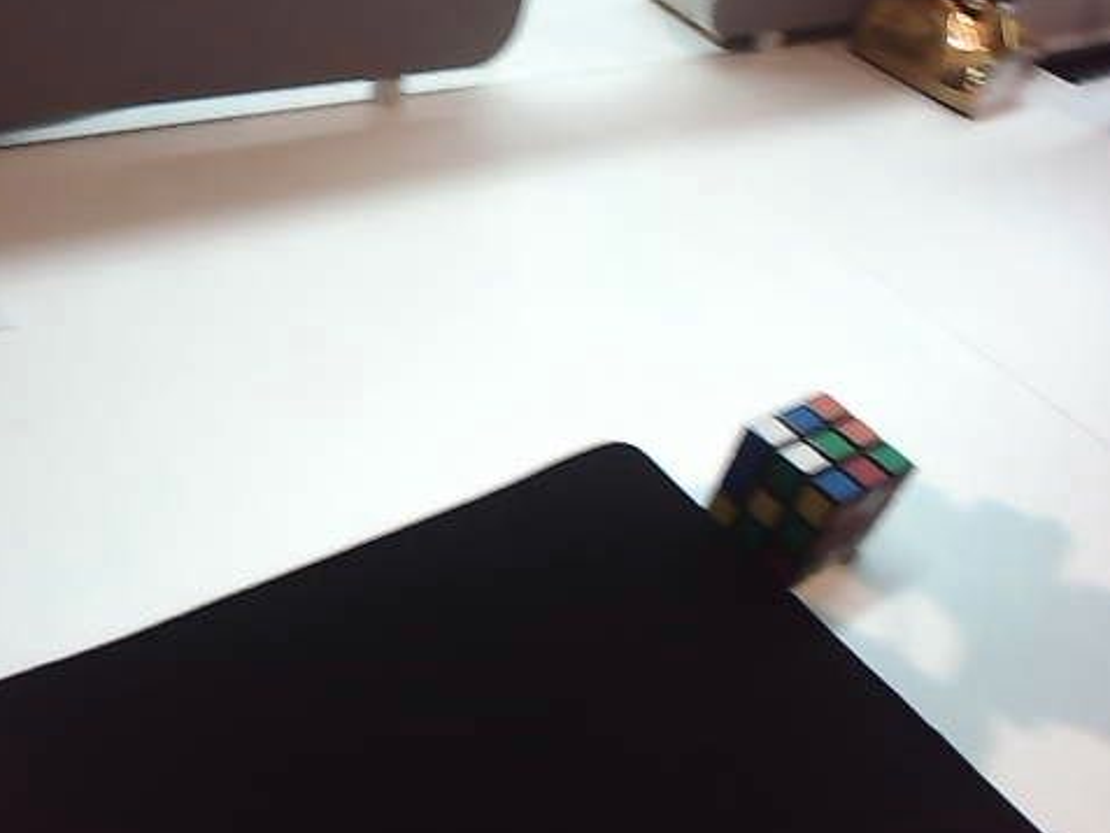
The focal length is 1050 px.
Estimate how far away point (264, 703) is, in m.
0.387
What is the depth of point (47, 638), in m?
0.392
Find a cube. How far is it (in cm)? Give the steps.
Location: (813, 475)
Opposite edges: (749, 552), (855, 419)
Apparent size = √((855 − 749)² + (552 − 419)²) = 170 px
Physical size ≈ 7.7 cm
Distance = focal length × physical size ÷ apparent size = 1050 × 7.7 ÷ 170 = 47.6 cm
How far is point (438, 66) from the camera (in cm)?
73.5
